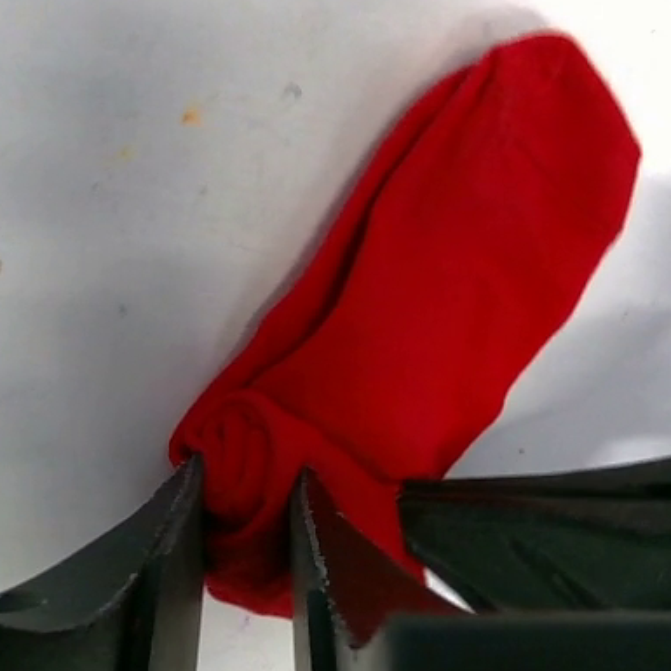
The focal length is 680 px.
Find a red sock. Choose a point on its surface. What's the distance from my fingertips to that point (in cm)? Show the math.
Where the fingertips would meet: pixel (250, 477), depth ≈ 14.9 cm
Red sock: pixel (473, 234), depth ≈ 15.9 cm
Forward = object depth − fingertip depth = 15.9 − 14.9 = 1.0 cm
Right of the fingertips ≈ 5.2 cm
Down from the fingertips ≈ -5.6 cm
Total distance = √(forward² + right² + down²) = √(1.0² + 5.2² + (-5.6)²) = 7.7 cm
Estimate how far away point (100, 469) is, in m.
0.146
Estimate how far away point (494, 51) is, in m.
0.146
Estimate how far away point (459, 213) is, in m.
0.155
